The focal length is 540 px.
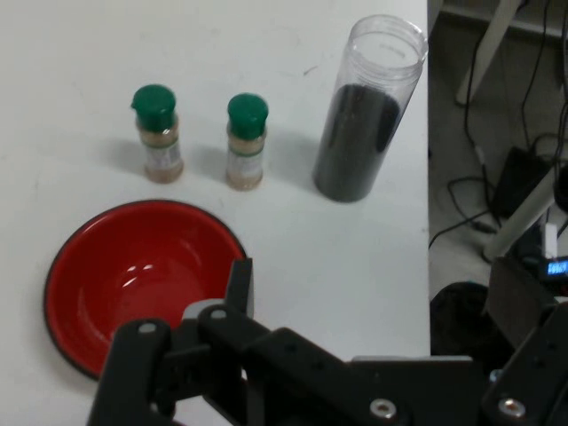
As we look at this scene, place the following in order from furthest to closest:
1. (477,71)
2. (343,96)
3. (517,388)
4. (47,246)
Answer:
1. (477,71)
2. (47,246)
3. (343,96)
4. (517,388)

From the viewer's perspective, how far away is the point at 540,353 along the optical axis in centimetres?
11.1

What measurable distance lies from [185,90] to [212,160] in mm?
101

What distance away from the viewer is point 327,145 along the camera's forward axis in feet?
1.628

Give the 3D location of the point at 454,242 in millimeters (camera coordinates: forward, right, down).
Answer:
(1219, 385, 69)

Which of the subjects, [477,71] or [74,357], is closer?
[74,357]

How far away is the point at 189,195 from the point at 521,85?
1242mm

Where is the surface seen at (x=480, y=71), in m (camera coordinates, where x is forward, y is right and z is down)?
(1.289, 0.466, -0.336)

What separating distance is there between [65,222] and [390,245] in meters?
0.308

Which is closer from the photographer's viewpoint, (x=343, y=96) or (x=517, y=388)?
(x=517, y=388)

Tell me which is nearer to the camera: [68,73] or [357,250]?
[357,250]

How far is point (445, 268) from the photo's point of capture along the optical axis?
1183mm

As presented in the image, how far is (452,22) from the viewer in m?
1.588

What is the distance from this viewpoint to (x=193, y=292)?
46.7cm

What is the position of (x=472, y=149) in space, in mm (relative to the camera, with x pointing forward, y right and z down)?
(1343, 467, -156)

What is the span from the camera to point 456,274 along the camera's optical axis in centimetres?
117.7

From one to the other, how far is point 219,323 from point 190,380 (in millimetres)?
15

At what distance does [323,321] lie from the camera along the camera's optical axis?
0.475m

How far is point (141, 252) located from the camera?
468 mm

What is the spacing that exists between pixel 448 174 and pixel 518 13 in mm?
391

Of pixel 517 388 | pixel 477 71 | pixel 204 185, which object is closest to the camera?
pixel 517 388

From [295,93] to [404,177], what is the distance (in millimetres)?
160

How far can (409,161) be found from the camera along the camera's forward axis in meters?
0.580
